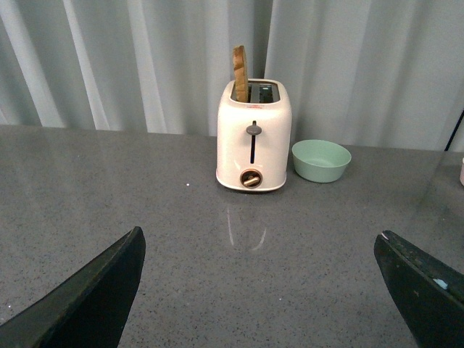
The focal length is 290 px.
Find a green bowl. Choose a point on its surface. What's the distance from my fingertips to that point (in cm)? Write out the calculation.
Where the fingertips would meet: pixel (257, 239), depth ≈ 10.2 cm
Green bowl: pixel (316, 156), depth ≈ 65.3 cm
Ahead = object depth - fingertip depth = 65.3 - 10.2 = 55.1 cm
Right of the fingertips ≈ 18.2 cm
Down from the fingertips ≈ -7.1 cm
Total distance = √(ahead² + right² + down²) = √(55.1² + 18.2² + (-7.1)²) = 58.5 cm
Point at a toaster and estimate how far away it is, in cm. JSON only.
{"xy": [255, 127], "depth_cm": 44.6}
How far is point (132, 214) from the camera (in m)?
0.491
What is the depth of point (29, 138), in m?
0.764
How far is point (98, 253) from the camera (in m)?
0.416
